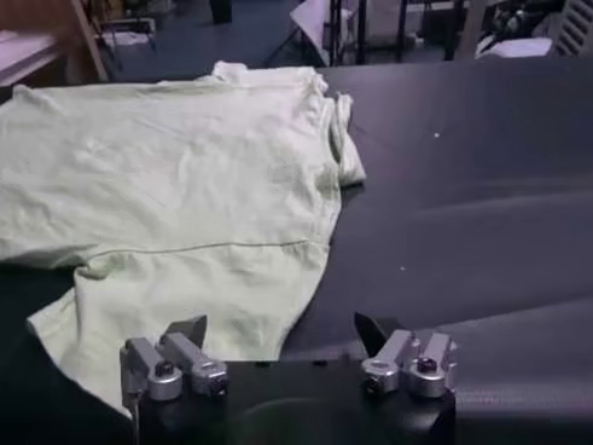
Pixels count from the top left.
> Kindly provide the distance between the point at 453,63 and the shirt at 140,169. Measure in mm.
503 millimeters
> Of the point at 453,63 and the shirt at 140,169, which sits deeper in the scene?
The point at 453,63
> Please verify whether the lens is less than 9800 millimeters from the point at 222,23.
Yes
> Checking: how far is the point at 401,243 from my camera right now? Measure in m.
0.324 meters
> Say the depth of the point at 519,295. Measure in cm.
27.9 centimeters
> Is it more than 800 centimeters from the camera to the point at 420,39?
No
